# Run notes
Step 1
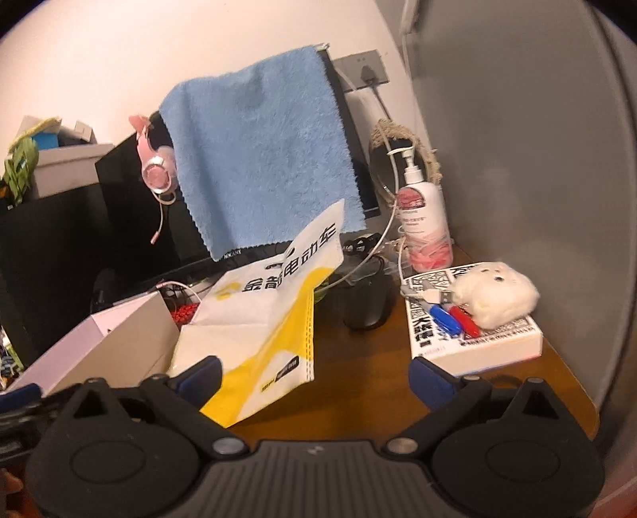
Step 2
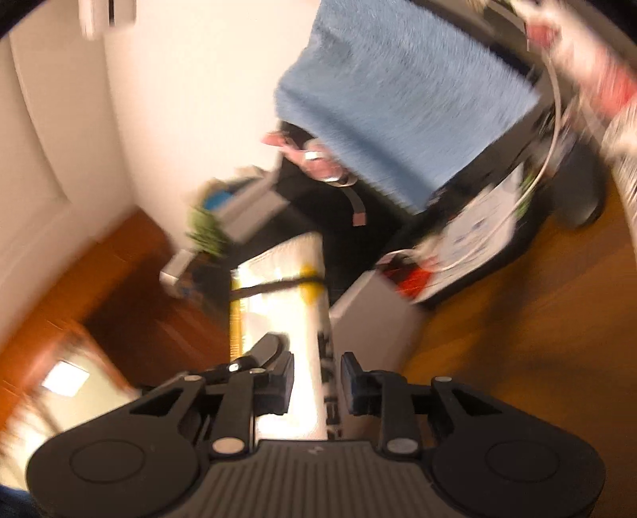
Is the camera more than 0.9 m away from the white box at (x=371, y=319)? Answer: No
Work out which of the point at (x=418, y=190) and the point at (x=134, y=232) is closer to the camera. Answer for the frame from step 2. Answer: The point at (x=418, y=190)
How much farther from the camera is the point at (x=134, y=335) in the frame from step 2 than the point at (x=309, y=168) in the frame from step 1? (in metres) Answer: 1.678 m
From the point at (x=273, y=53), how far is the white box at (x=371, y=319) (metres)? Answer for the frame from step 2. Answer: 0.705 m
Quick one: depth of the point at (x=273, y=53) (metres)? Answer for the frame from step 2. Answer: 0.583 m
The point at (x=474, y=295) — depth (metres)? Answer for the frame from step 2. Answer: 0.335 m
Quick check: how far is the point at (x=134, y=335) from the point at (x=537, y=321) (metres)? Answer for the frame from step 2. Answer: 2.657 m
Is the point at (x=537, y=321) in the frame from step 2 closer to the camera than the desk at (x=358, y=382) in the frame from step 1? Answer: Yes
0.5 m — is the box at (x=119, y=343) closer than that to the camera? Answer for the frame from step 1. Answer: Yes
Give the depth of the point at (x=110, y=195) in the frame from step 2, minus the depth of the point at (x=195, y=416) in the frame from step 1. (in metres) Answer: 1.644 m
